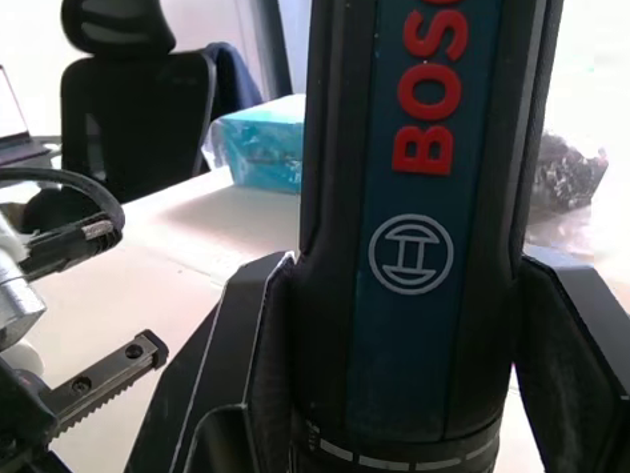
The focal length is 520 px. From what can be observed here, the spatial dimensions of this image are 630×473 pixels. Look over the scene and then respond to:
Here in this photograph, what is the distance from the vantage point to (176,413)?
60 millimetres

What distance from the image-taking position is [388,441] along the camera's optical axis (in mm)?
79

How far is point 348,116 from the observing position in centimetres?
6.9

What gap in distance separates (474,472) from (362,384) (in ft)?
0.086

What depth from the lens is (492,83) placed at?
2.56 inches

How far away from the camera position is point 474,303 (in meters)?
0.073

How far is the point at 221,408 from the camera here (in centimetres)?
6.0

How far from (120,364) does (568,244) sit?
1.249 ft

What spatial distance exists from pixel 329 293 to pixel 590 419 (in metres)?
0.037

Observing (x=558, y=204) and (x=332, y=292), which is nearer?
(x=332, y=292)

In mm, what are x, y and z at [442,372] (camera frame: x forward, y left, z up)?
(76, -19, -20)

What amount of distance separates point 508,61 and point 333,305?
0.040 m

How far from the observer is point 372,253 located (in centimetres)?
7.2

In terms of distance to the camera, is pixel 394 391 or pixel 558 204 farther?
pixel 558 204

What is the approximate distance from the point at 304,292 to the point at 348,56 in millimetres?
35

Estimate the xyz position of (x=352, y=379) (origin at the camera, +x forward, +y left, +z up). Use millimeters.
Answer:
(78, -6, -21)

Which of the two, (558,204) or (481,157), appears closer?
(481,157)

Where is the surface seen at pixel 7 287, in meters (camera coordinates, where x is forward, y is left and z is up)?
(0.117, 0.068, -0.011)

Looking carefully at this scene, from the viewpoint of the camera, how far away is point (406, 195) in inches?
2.73

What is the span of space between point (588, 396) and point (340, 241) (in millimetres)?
37

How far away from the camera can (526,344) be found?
7.9 centimetres
